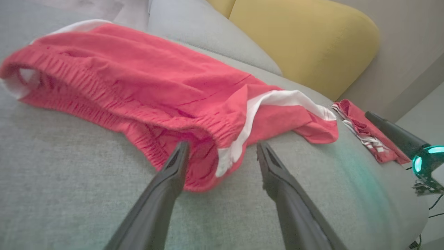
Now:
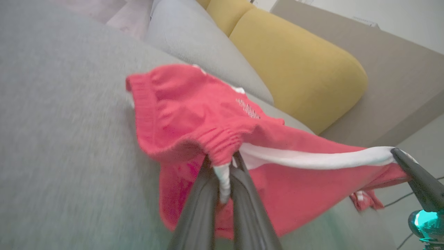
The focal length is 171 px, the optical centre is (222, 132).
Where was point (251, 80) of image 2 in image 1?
[256, 55]
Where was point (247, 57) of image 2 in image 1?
[250, 34]
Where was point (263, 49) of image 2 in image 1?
[265, 23]
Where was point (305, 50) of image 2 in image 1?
[308, 14]
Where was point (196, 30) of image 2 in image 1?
[194, 15]
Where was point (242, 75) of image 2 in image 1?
[246, 51]
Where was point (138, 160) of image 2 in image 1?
hidden
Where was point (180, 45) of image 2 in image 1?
[179, 30]
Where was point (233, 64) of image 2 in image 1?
[235, 42]
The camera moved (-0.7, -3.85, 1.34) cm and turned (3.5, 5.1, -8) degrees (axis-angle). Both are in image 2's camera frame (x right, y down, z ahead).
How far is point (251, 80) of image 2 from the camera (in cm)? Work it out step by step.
In image 1: (256, 55)
Lens distortion: small
Corrected for the turn = (256, 55) rotated by (-3.5, -5.1, 8) degrees = (249, 72)
Shift in y = 72 - 80 = -8 px, too small to triangulate
Depth by eye ≈ 72.2 cm
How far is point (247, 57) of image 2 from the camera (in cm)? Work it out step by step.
In image 1: (250, 34)
Lens distortion: small
Corrected for the turn = (250, 34) rotated by (-3.5, -5.1, 8) degrees = (246, 52)
Shift in y = 52 - 57 = -5 px, too small to triangulate
Depth by eye ≈ 116.9 cm
